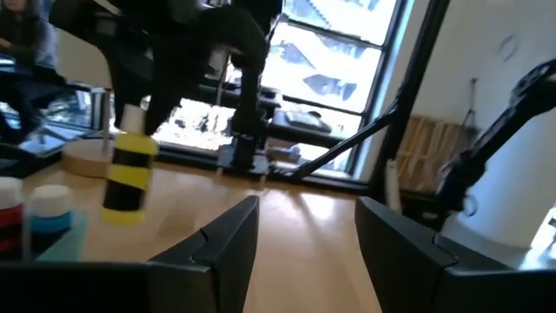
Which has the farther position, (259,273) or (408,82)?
(408,82)

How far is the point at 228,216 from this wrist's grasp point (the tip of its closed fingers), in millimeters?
36

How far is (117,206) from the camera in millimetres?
225

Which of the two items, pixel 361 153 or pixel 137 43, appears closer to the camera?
pixel 137 43

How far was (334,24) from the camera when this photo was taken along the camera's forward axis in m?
3.19

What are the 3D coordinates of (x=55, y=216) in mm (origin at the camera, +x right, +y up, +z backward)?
(-212, -53, -261)

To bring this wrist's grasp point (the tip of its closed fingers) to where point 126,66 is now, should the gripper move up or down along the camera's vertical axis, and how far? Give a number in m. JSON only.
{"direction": "up", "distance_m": 0.097}

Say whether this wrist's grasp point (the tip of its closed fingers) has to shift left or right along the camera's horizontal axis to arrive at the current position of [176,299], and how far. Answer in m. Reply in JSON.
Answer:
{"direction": "left", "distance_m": 0.026}

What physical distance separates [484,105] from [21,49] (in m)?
4.33

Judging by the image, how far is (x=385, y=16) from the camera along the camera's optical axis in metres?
3.21

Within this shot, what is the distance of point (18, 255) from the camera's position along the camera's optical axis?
0.27 meters

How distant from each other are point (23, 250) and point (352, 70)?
3.49 metres

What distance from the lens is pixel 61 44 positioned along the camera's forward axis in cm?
46.1

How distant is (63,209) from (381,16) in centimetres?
365.8

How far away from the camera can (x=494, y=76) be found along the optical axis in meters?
3.01

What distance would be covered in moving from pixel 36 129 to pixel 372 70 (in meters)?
3.40

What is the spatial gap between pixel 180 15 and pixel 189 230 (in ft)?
1.02

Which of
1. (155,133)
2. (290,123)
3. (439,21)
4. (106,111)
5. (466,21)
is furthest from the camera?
(466,21)

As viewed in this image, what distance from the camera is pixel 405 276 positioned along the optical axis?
7.1cm

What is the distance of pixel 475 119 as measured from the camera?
3.24 m

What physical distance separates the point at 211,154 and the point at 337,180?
348mm

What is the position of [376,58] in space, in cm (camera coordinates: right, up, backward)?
(115.0, 120.4, -335.3)

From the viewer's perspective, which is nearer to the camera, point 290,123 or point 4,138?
point 290,123

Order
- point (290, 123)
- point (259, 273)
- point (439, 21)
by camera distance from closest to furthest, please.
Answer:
point (259, 273) → point (439, 21) → point (290, 123)

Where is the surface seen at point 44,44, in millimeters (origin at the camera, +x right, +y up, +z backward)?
(-1760, 854, -2077)

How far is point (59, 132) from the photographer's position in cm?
254.3

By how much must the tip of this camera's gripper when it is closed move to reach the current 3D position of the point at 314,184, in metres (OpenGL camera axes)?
(0.077, -0.047, -0.626)
